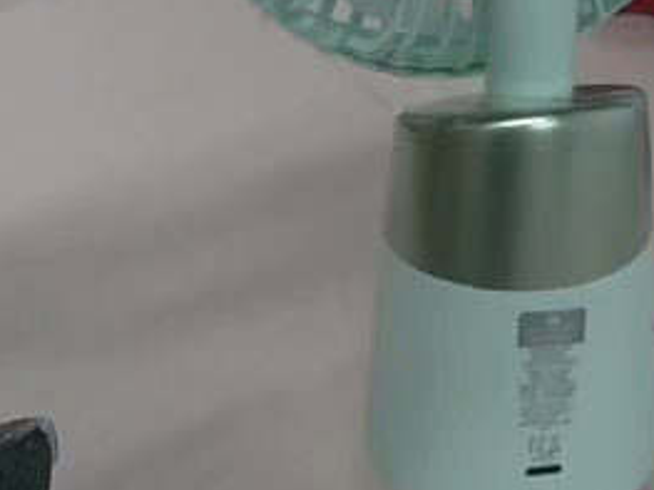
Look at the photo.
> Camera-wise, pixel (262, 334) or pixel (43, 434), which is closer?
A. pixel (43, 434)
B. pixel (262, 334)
A. pixel (43, 434)
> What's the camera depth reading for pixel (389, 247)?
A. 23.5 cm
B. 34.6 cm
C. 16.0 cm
A. 23.5 cm
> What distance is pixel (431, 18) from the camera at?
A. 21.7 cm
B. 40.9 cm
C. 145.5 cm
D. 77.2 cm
A. 21.7 cm
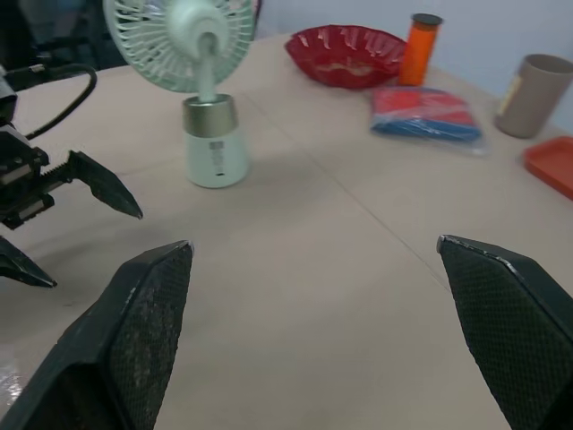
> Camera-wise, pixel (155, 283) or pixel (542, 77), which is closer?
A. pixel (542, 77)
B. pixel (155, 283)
B. pixel (155, 283)
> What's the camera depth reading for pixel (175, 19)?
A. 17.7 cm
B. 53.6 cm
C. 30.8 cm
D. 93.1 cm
C. 30.8 cm
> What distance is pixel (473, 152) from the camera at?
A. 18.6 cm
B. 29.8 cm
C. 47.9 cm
C. 47.9 cm
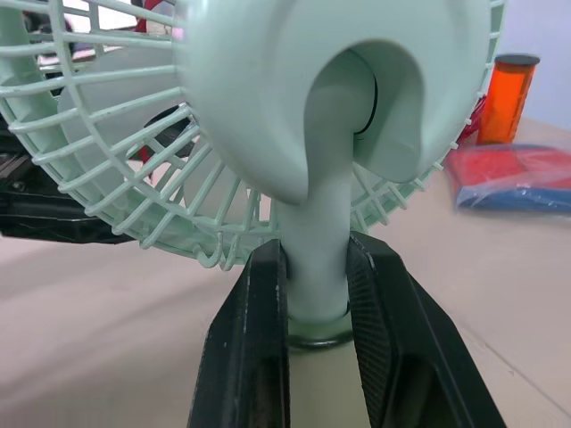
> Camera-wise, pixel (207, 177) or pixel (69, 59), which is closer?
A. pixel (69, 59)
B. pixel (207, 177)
A. pixel (69, 59)
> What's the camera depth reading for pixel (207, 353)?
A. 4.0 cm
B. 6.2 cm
B. 6.2 cm
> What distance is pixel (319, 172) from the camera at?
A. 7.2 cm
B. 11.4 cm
A. 7.2 cm
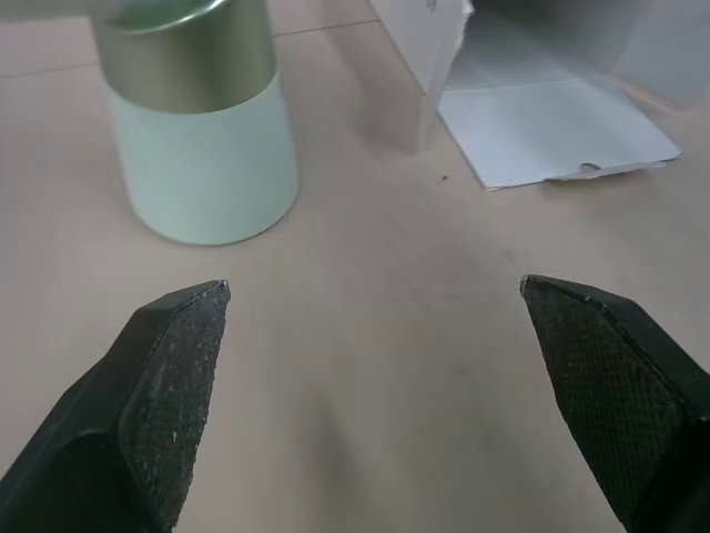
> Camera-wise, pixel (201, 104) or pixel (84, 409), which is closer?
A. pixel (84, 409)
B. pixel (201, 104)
A. pixel (84, 409)
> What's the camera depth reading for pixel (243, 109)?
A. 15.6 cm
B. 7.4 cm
A. 15.6 cm
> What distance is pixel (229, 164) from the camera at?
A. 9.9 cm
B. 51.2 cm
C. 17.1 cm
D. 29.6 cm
C. 17.1 cm
